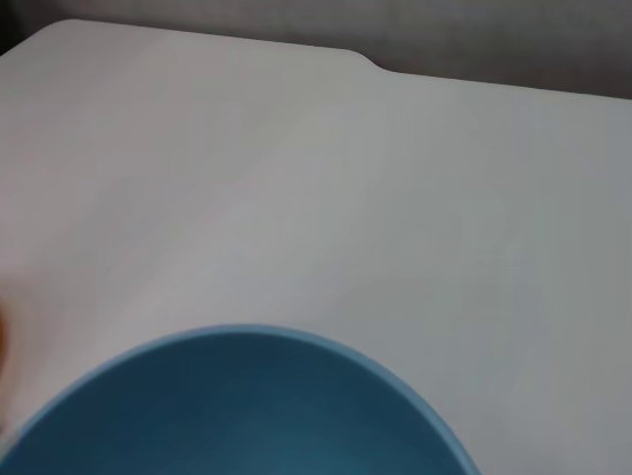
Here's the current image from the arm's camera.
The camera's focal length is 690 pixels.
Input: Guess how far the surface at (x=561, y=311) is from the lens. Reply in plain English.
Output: Looking through the camera, the surface at (x=561, y=311) is about 34.0cm away.
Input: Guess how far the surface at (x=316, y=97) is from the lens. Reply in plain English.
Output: Looking through the camera, the surface at (x=316, y=97) is about 54.6cm away.
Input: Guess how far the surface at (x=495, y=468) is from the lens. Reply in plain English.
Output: Looking through the camera, the surface at (x=495, y=468) is about 28.6cm away.
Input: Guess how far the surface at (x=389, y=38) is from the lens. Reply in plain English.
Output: Looking through the camera, the surface at (x=389, y=38) is about 56.5cm away.
